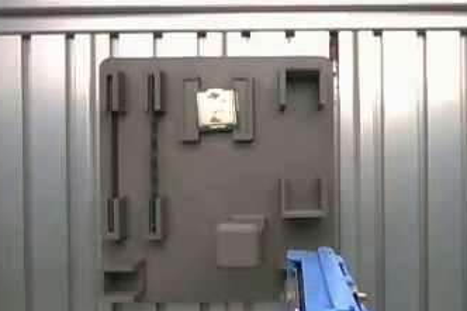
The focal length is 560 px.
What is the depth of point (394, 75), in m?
0.51
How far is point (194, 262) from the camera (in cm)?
49.5
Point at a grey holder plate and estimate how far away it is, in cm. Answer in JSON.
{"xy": [218, 170], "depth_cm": 49.3}
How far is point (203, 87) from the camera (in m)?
0.49
